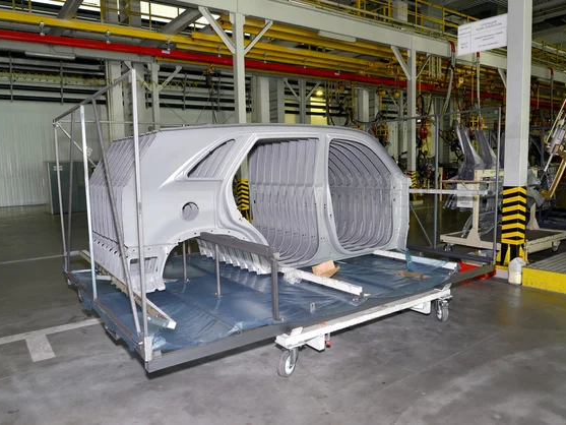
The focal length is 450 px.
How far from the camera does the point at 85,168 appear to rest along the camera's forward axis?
3230 mm

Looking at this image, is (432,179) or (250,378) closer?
(250,378)

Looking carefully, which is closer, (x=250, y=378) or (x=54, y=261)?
(x=250, y=378)

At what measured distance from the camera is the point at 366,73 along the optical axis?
1428 centimetres

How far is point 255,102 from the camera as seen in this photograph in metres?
14.1

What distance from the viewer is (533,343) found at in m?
3.83

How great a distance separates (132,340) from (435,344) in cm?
245

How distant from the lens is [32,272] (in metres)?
6.52

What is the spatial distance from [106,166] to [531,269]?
502 cm

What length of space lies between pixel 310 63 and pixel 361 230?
28.1 feet

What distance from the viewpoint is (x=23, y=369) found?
3451 mm

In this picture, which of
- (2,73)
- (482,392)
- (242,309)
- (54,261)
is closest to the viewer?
(482,392)

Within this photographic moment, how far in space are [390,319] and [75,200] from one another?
13357mm

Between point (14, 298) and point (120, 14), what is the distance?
31.6 ft

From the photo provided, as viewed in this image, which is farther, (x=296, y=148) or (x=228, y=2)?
(x=228, y=2)

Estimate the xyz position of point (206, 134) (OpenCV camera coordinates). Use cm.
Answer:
(-62, -63, 367)

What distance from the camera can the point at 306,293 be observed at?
3949mm

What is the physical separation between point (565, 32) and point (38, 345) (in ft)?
73.9

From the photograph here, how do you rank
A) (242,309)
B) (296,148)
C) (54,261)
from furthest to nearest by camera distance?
1. (54,261)
2. (296,148)
3. (242,309)

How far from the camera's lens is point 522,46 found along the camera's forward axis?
5464mm

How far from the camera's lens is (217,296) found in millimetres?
3921

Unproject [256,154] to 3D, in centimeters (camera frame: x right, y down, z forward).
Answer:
(-32, -70, 544)

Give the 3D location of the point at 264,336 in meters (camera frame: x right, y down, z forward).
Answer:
(-0.13, 0.85, 3.12)
